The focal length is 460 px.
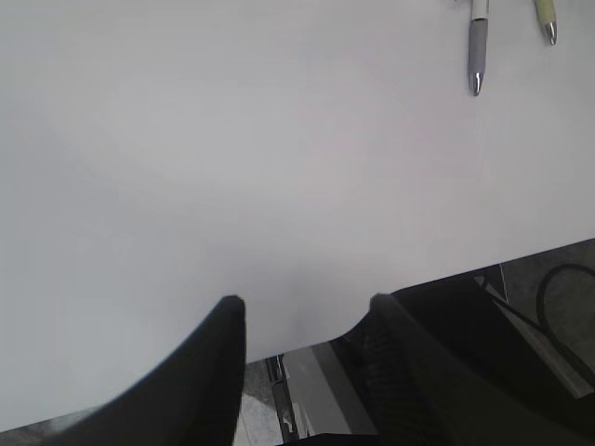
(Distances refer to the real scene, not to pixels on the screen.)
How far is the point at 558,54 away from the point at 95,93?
0.350 metres

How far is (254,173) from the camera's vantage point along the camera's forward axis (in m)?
0.337

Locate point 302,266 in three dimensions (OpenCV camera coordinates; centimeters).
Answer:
(0.4, 4.4, 34.7)

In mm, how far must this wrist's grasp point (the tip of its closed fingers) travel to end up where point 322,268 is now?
229

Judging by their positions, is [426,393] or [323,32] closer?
[426,393]

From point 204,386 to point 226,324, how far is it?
0.021m

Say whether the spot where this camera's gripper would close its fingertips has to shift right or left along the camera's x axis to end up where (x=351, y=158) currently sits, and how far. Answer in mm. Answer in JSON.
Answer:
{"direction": "right", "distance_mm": 39}

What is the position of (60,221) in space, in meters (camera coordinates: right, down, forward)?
(-0.166, 0.009, 0.323)

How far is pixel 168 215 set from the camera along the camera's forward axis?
1.088 ft

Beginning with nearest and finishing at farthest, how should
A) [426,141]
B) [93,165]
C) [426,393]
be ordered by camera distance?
[426,393], [93,165], [426,141]

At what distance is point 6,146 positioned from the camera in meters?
0.315

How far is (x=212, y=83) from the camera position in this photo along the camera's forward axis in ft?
1.082

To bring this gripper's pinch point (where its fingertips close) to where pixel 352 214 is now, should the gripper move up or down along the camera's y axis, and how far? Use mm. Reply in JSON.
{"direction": "up", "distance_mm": 27}

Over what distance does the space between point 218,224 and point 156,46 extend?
133 mm

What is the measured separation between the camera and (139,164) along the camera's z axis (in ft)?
1.073

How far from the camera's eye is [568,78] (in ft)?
1.196

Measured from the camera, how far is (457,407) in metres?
0.070

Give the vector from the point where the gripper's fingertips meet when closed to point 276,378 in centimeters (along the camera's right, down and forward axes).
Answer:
(-5.5, 39.4, 102.4)

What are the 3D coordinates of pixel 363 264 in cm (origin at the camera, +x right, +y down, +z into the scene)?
(5.0, 4.4, 35.3)

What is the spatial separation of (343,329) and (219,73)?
0.699ft

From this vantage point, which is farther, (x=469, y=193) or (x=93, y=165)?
(x=469, y=193)

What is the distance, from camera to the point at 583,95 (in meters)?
0.367

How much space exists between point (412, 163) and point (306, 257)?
10.9cm

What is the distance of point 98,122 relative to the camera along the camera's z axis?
32.2 centimetres

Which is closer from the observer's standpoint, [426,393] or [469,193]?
[426,393]

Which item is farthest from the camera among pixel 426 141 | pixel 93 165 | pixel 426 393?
pixel 426 141

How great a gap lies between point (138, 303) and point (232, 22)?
0.213 meters
